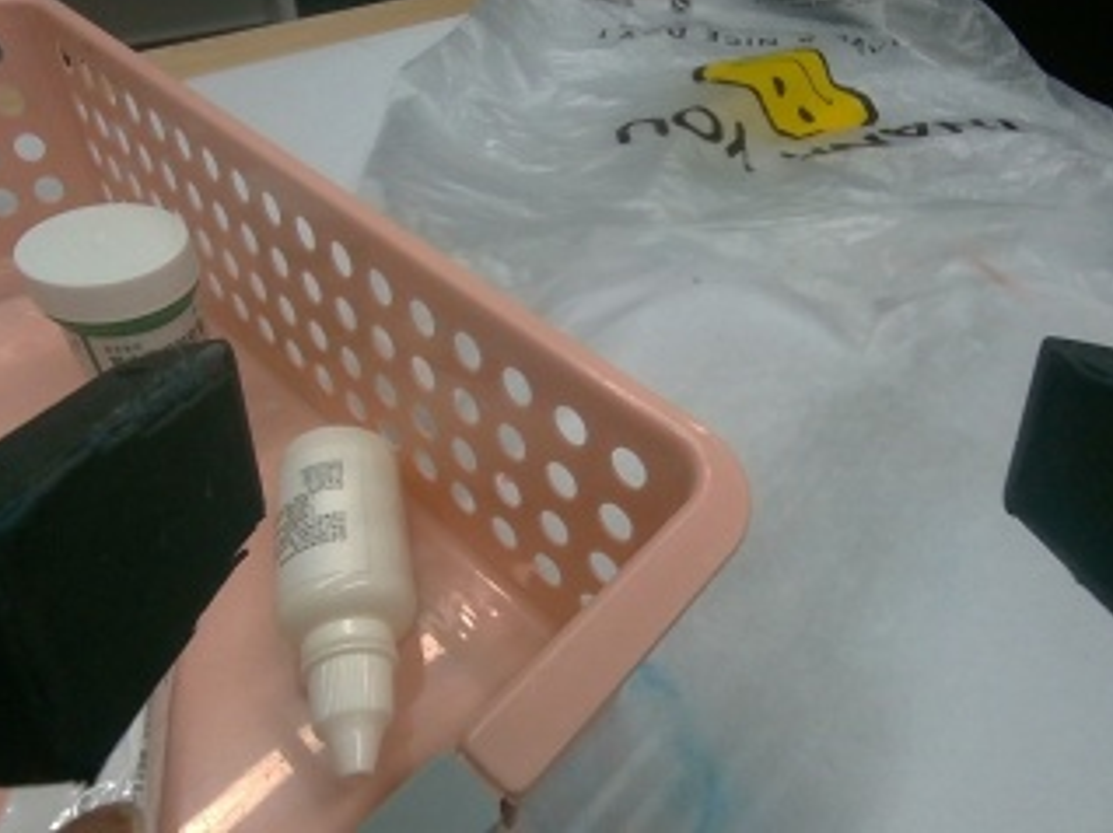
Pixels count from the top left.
<question>If a text caption were centered exactly between the white dropper bottle at [344, 600] and the white-capped green jar, on which side of the caption would the white-capped green jar be: left or right?</question>
<answer>left</answer>
<question>Which edge of the photo, right or left, is the white-capped green jar nearer to?</question>
<answer>left</answer>
<question>If you read the image row by row starting at the top edge, which of the white-capped green jar or the white dropper bottle at [344, 600] comes up first?</question>
<answer>the white-capped green jar</answer>
<question>To put the white dropper bottle at [344, 600] dead centre, is aiming the camera a bit more to the right the correct fix?</question>
<answer>no</answer>
